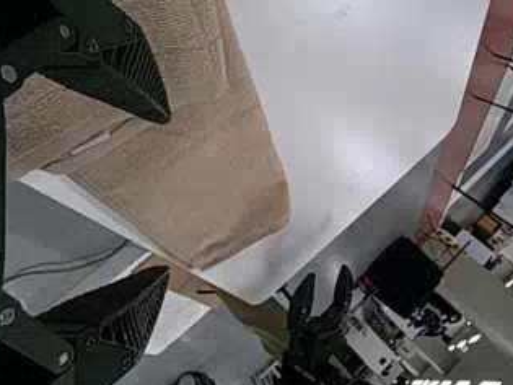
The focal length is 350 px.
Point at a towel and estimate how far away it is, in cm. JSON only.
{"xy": [188, 175], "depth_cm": 34.0}
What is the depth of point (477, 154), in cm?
489.1
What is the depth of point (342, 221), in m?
0.718
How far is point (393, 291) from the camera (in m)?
4.694
